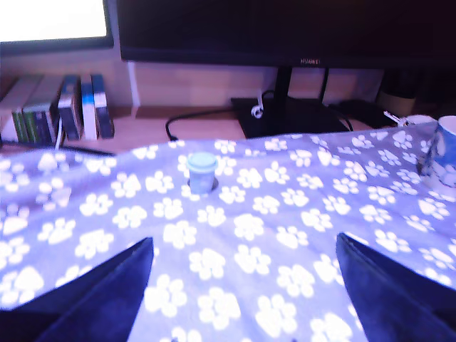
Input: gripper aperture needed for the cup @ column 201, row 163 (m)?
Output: 0.026
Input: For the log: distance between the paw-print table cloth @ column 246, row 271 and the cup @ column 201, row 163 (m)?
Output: 0.126
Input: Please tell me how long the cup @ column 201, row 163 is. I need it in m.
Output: 0.047
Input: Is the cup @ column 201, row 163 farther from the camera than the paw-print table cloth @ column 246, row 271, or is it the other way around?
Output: cup
